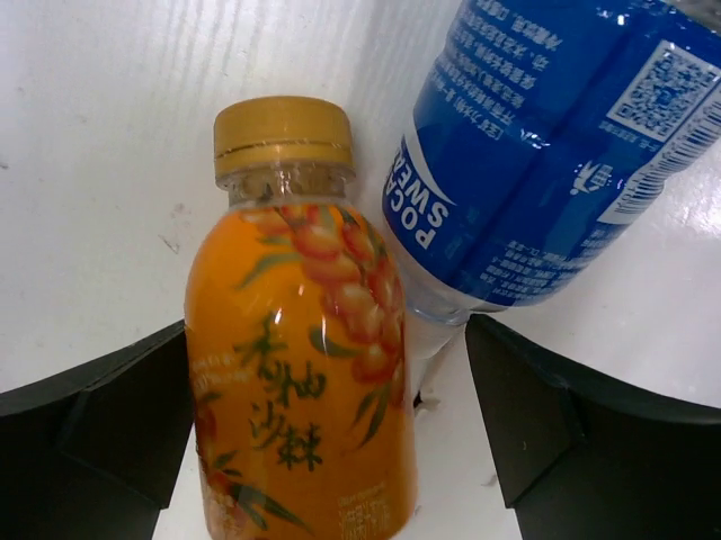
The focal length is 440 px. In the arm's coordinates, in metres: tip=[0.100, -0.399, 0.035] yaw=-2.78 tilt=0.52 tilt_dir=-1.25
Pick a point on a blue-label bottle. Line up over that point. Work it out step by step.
Blue-label bottle: pixel (541, 147)
Going straight down, the gripper lands at: (346, 324)
Offset right in the image: about 0.043 m
Offset up in the image: about 0.060 m
Image right, in the arm's axes = (cos(yaw), sin(yaw)) = (cos(-2.78), sin(-2.78)) = (-0.935, -0.354)
Image up, in the arm's axes = (-sin(yaw), cos(yaw)) = (0.354, -0.935)
Move = offset right * image right + offset up * image up = 0.043 * (-0.935, -0.354) + 0.060 * (0.354, -0.935) = (-0.019, -0.071) m
Goal = tip + move = (0.100, -0.399) + (-0.019, -0.071) = (0.081, -0.470) m
Length of the move = sqrt((-0.019)^2 + (-0.071)^2) = 0.073 m
Already lined up (within 0.02 m)? 0.073 >= 0.02, so no
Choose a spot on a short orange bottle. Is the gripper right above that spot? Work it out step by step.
Short orange bottle: pixel (299, 372)
Going straight down, the gripper lands at: (346, 324)
Offset right in the image: about -0.009 m
Offset up in the image: about 0.013 m (measured parallel to the ground, though from here the point appears below the landing spot)
Image right, in the arm's axes = (cos(yaw), sin(yaw)) = (cos(-2.78), sin(-2.78)) = (-0.935, -0.354)
Image up, in the arm's axes = (-sin(yaw), cos(yaw)) = (0.354, -0.935)
Move = offset right * image right + offset up * image up = -0.009 * (-0.935, -0.354) + 0.013 * (0.354, -0.935) = (0.013, -0.009) m
Goal = tip + move = (0.100, -0.399) + (0.013, -0.009) = (0.113, -0.408) m
Length of the move = sqrt(0.013^2 + (-0.009)^2) = 0.016 m
Lined up (within 0.02 m)? 0.016 < 0.02, so yes
